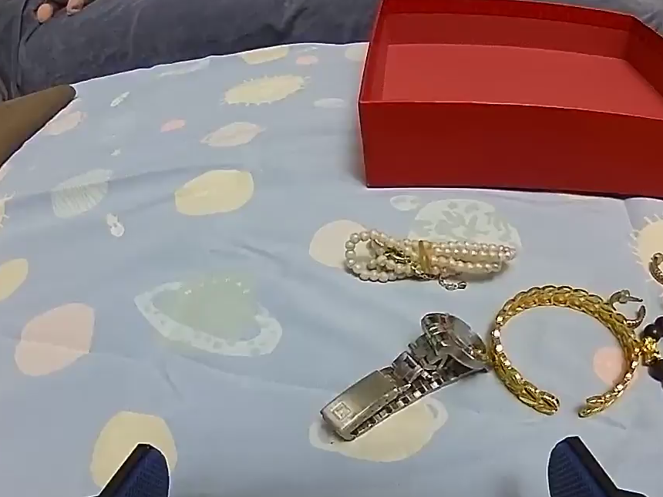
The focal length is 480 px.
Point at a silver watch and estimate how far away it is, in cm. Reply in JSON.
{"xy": [446, 352], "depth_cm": 15.6}
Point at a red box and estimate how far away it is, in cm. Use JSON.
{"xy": [481, 92], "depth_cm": 31.1}
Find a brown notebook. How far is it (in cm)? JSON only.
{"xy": [1, 123], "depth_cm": 34.8}
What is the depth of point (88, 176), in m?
0.275
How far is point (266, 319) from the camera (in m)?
0.187
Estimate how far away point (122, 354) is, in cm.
17.9
